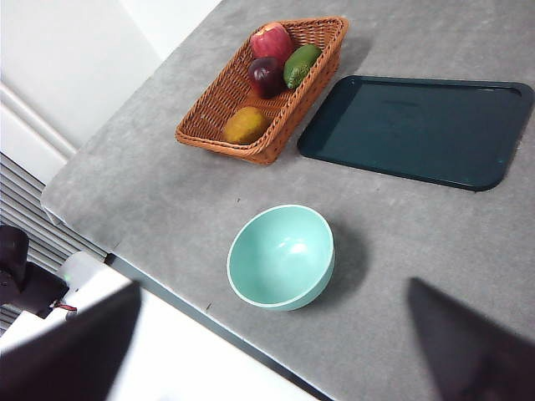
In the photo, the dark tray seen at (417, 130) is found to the right of the gripper.
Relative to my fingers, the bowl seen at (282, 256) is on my right.
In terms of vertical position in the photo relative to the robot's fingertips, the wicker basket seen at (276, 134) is further up.
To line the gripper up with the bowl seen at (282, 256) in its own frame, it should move 10 mm right and 154 mm down.
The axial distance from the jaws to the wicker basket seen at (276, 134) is 404 mm.
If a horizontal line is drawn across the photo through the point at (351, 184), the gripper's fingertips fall below it.
